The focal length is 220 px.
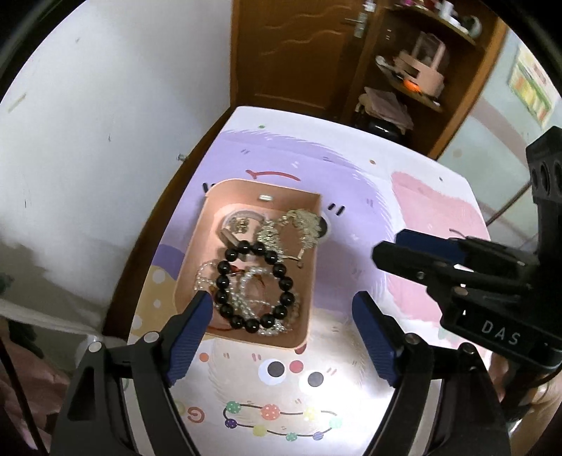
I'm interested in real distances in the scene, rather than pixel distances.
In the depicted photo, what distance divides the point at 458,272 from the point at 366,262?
203 mm

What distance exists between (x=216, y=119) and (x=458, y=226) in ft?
4.907

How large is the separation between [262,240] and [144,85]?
82.4cm

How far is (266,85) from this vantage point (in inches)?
49.91

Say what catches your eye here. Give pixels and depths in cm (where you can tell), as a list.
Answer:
- pink tray [207, 225]: 24.2 cm
- small silver ring [266, 198]

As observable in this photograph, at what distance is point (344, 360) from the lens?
207mm

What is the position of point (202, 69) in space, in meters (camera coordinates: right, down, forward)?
(-0.424, -0.920, 0.857)

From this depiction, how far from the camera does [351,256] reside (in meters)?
0.272

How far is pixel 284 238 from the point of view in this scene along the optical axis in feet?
0.772

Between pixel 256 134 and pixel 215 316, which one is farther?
pixel 256 134

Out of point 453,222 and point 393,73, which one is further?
point 393,73

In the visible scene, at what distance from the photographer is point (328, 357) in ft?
0.681

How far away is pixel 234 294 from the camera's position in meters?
0.215

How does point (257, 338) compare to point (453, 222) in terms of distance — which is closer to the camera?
point (257, 338)

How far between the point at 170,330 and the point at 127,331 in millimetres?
947

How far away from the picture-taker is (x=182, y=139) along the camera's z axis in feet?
3.245

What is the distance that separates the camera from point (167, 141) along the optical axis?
2.845 feet

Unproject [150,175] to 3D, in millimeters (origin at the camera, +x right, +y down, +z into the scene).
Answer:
(-590, -289, 831)
